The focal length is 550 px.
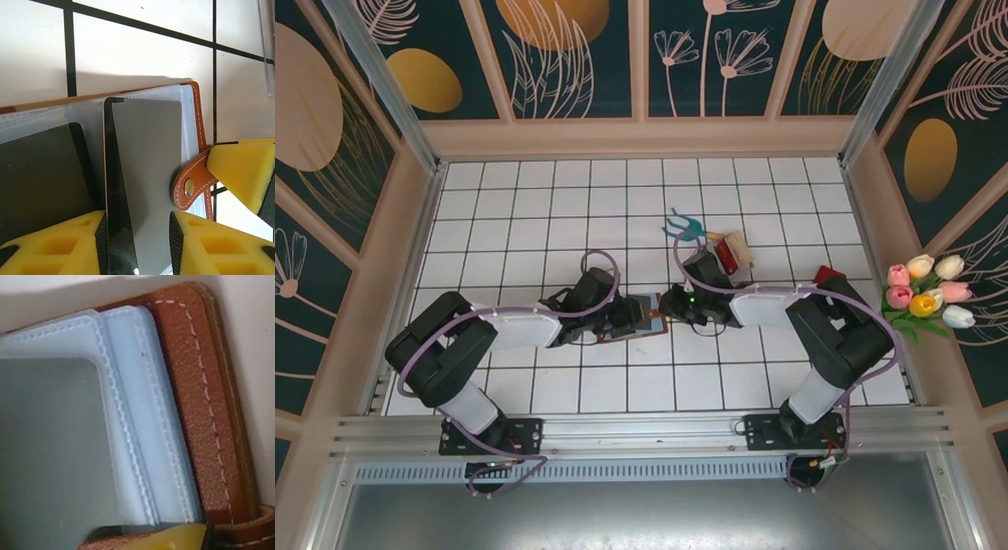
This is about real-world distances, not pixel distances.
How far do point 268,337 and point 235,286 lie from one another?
0.01 meters

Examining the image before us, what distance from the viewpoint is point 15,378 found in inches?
4.88

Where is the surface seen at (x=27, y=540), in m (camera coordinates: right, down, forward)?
(-0.024, 0.029, 0.137)

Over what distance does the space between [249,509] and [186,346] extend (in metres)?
0.03

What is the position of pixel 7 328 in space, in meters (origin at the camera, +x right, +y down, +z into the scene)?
(-0.032, -0.021, 0.145)

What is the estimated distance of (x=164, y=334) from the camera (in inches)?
3.79

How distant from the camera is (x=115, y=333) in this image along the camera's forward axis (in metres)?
0.10

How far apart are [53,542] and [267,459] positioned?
5.7 cm

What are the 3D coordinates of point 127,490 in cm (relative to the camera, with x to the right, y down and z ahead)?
(-0.1, 1.4, 10.8)

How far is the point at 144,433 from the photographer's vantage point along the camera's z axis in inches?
4.00

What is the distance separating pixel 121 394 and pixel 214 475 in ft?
0.07

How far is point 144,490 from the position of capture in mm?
104

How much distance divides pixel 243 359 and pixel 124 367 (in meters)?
0.02

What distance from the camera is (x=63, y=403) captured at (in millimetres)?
115

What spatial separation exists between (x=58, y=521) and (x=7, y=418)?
0.03 metres

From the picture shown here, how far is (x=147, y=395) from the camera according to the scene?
99 mm

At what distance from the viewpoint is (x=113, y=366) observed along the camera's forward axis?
101 mm

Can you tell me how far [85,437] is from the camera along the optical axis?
112mm
